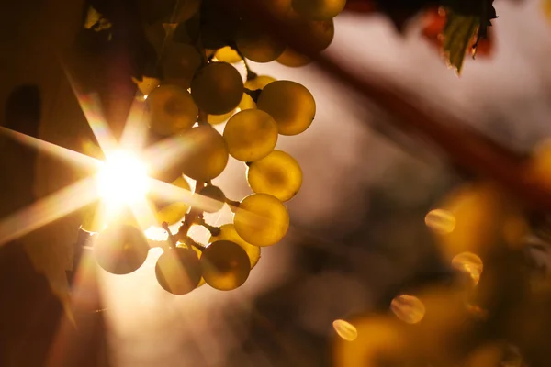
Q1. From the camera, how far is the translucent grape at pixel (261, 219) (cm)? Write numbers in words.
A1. twenty centimetres

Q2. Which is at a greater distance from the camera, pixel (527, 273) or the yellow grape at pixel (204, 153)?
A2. the yellow grape at pixel (204, 153)

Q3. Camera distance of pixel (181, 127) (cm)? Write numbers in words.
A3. twenty centimetres

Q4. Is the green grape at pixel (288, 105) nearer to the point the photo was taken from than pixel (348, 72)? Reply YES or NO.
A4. NO

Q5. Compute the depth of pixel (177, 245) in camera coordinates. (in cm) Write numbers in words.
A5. twenty centimetres

